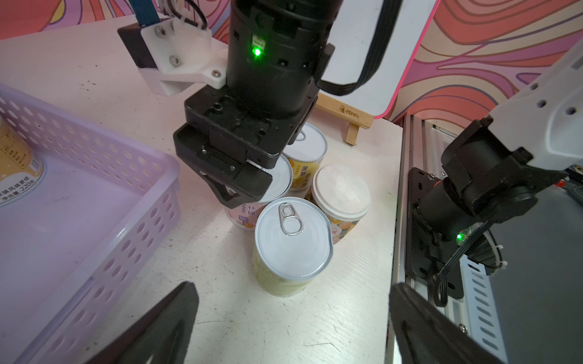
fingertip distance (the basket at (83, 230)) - 22.9 centimeters
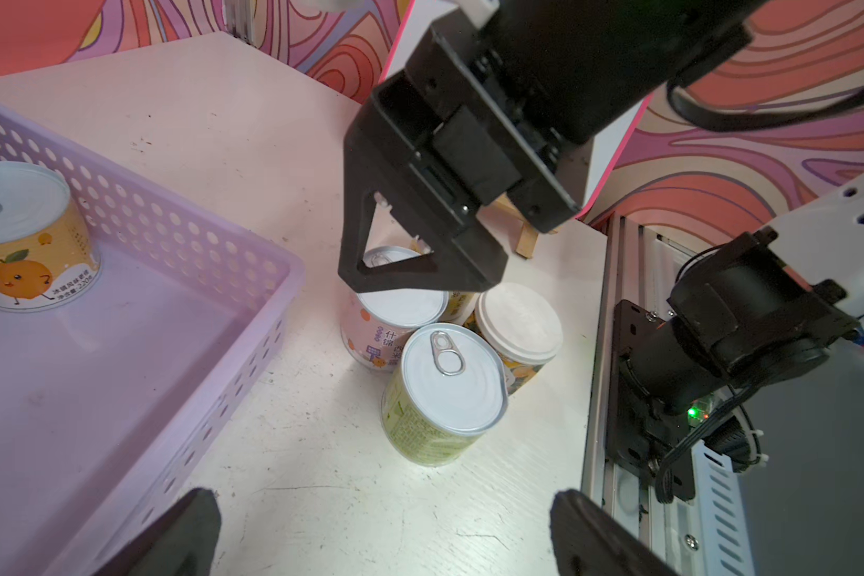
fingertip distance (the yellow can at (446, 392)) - 13.1 centimeters
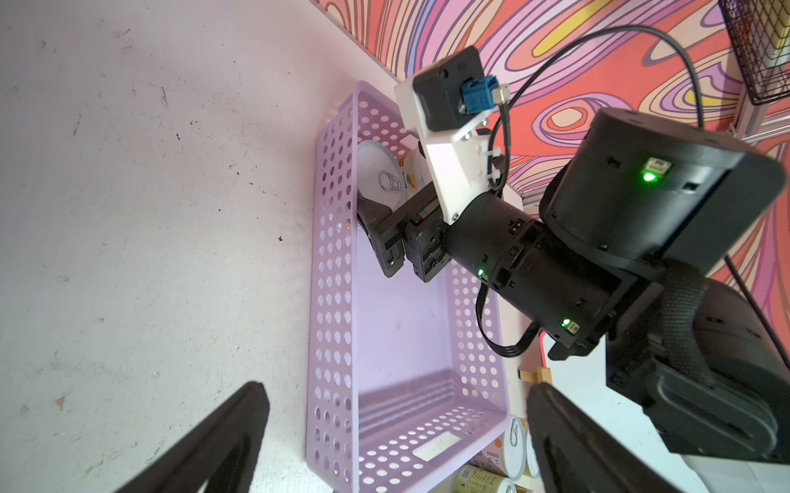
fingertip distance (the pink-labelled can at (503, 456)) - 37.8 centimeters
